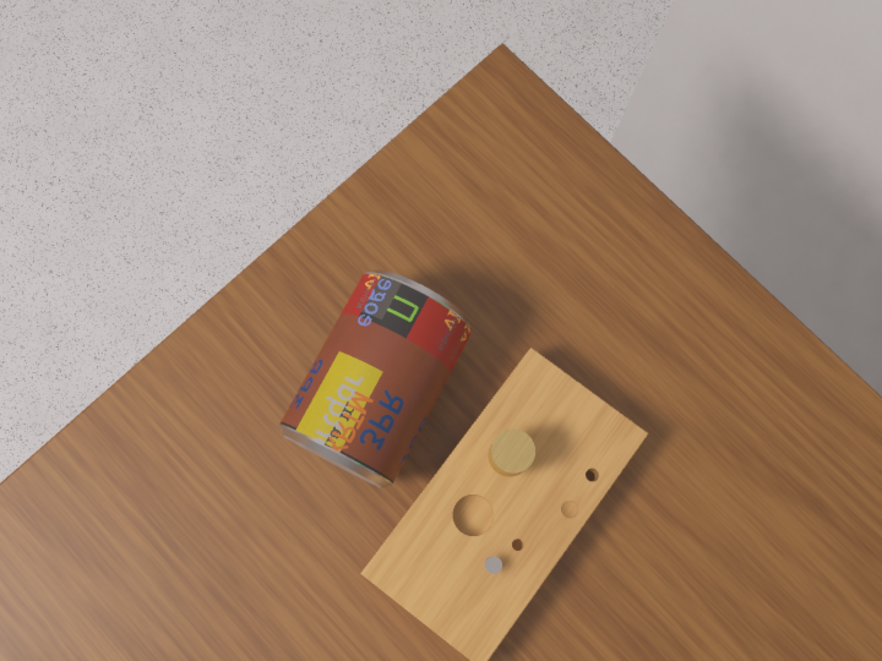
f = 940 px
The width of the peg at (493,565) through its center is 0.4 in.
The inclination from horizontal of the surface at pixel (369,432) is 24°.
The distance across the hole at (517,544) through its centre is 0.3 in.
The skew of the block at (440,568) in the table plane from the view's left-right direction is 53°.
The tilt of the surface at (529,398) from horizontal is 0°.
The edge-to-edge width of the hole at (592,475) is 0.3 in.
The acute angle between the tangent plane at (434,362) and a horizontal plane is 50°.
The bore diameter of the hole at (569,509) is 0.4 in.
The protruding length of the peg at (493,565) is 0.3 in.
